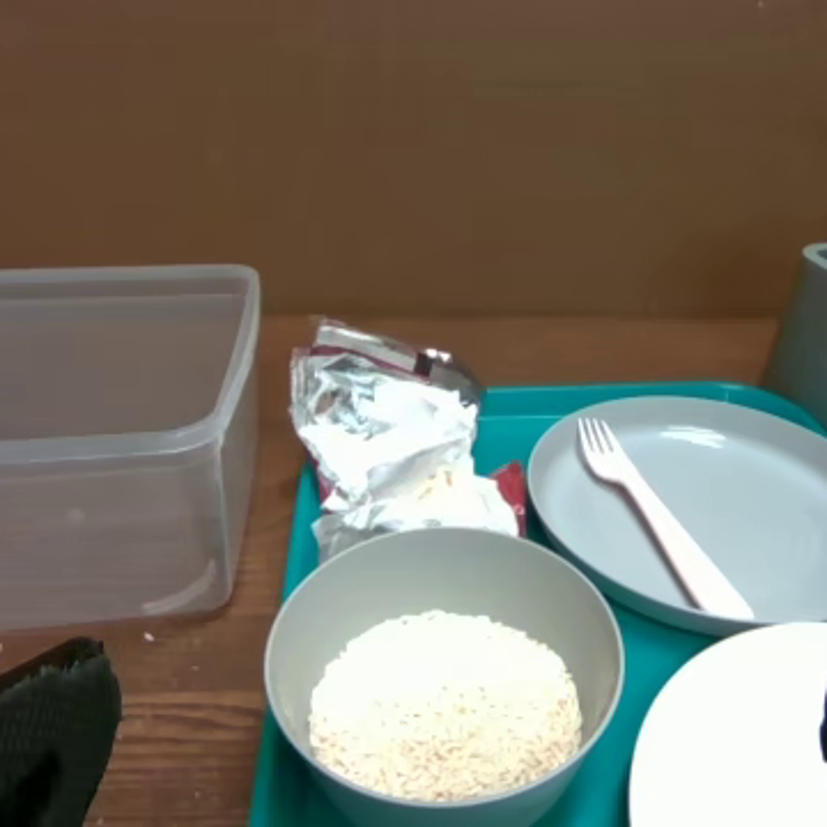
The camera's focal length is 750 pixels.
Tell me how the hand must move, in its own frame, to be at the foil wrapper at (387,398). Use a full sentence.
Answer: You'd move 1.8 inches to the left, 3.6 inches down and 11.1 inches forward.
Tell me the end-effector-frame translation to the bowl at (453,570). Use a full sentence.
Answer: You'd move 0.3 inches to the left, 4.6 inches down and 6.8 inches forward.
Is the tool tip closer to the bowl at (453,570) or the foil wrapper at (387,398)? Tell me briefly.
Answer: Looks like the bowl.
